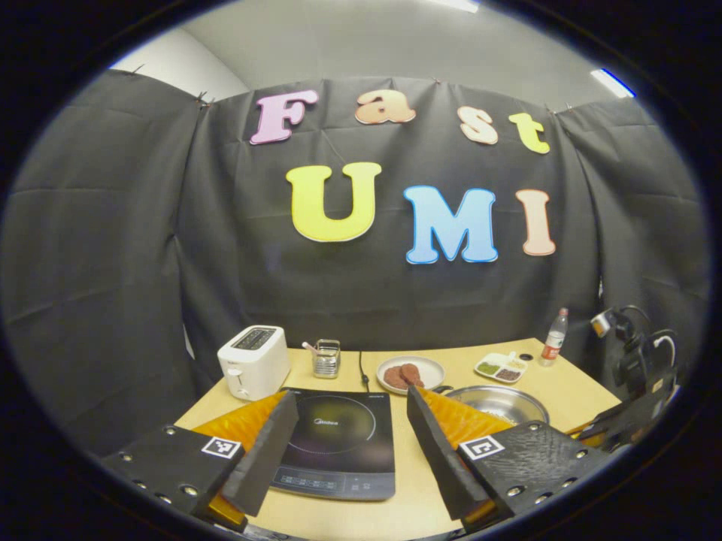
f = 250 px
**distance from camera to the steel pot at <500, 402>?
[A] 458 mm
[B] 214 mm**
A

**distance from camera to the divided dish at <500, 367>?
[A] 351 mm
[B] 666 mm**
B

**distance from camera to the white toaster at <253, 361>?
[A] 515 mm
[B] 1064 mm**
A

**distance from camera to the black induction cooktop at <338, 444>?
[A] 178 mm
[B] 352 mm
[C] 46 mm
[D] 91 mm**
B

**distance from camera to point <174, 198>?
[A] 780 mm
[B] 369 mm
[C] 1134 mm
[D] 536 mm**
A

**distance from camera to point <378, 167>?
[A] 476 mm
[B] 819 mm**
B

